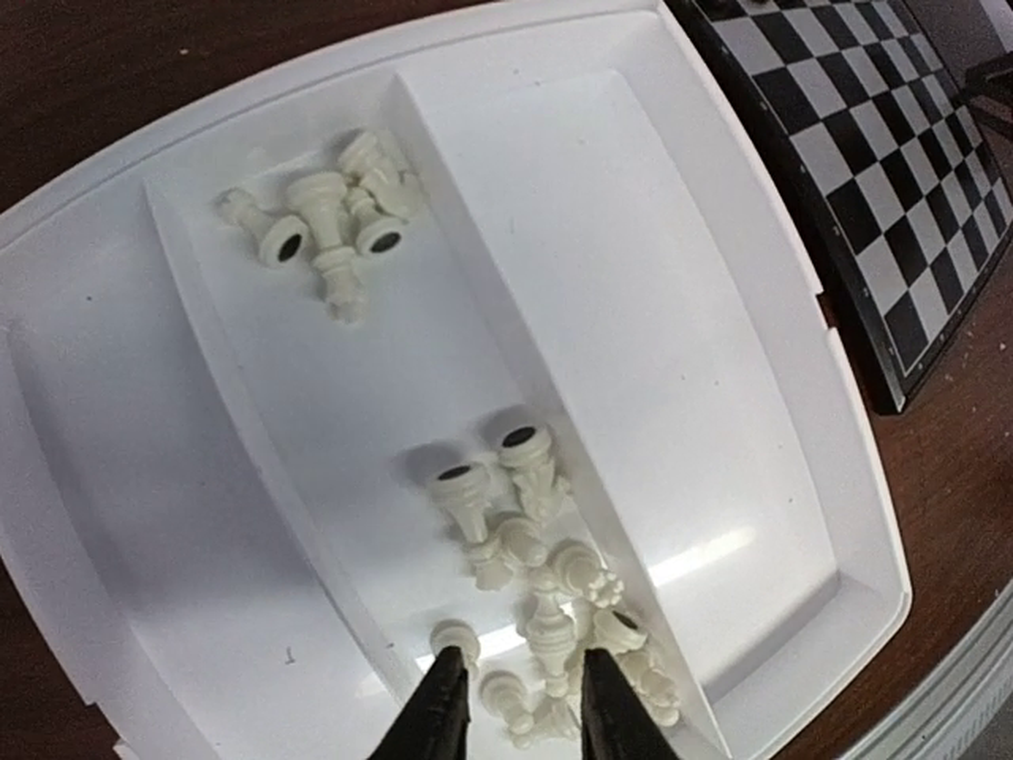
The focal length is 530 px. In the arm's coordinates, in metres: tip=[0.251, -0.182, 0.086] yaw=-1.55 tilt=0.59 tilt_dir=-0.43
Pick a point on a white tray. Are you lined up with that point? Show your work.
White tray: pixel (219, 521)
Going straight down, the gripper lands at: (462, 581)
Gap right in the image: about -0.078 m
Gap up in the image: about 0.018 m
Image right, in the arm's axes = (cos(yaw), sin(yaw)) = (cos(-1.55), sin(-1.55)) = (0.021, -1.000)
Image up, in the arm's axes = (-sin(yaw), cos(yaw)) = (1.000, 0.021)
Move = gap right * image right + gap up * image up = -0.078 * (0.021, -1.000) + 0.018 * (1.000, 0.021) = (0.016, 0.078) m
Target = tip + move = (0.251, -0.182) + (0.016, 0.078) = (0.267, -0.104) m
Length of the move = sqrt(0.016^2 + 0.078^2) = 0.080 m
Lined up (within 0.02 m)? 0.080 >= 0.02, so no
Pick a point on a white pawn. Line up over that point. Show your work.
White pawn: pixel (282, 236)
Going straight down, the gripper lands at: (462, 581)
Gap right in the image: about -0.058 m
Gap up in the image: about 0.102 m
Image right, in the arm's axes = (cos(yaw), sin(yaw)) = (cos(-1.55), sin(-1.55)) = (0.021, -1.000)
Image up, in the arm's axes = (-sin(yaw), cos(yaw)) = (1.000, 0.021)
Move = gap right * image right + gap up * image up = -0.058 * (0.021, -1.000) + 0.102 * (1.000, 0.021) = (0.101, 0.060) m
Target = tip + move = (0.251, -0.182) + (0.101, 0.060) = (0.352, -0.122) m
Length of the move = sqrt(0.101^2 + 0.060^2) = 0.117 m
Lined up to begin with (within 0.02 m)? 0.117 >= 0.02, so no
